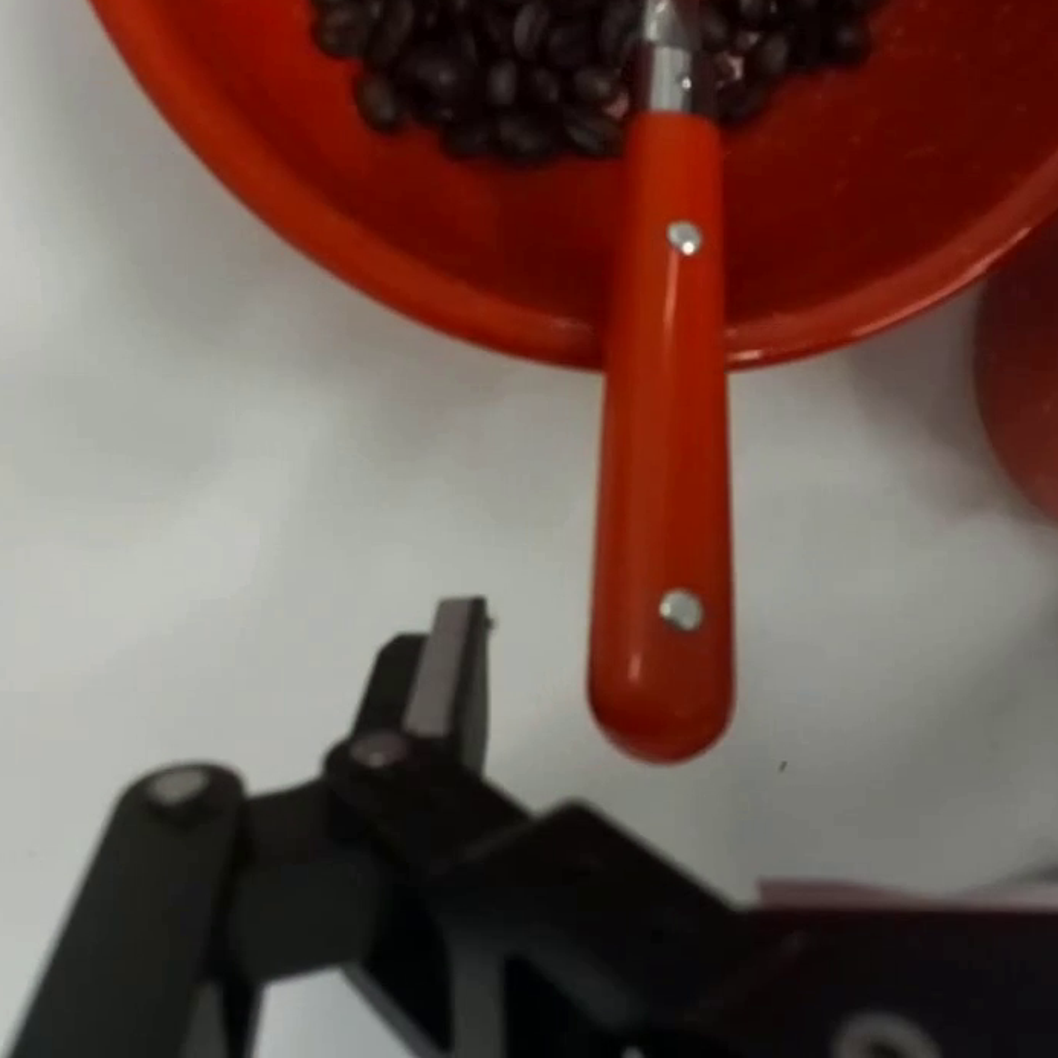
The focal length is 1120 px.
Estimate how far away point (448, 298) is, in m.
0.155
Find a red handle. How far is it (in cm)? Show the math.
Pixel: (661, 574)
Edges: (602, 436), (727, 436)
Span in the image = 727 − 602 = 125 px
Actual span ≈ 1.5 cm
Depth = focal length × actual span ÷ span in the image = 1120 × 1.5 ÷ 125 = 13.4 cm
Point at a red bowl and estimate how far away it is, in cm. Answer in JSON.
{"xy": [906, 162], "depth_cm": 17.8}
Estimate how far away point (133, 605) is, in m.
0.205
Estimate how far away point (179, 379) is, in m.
0.200
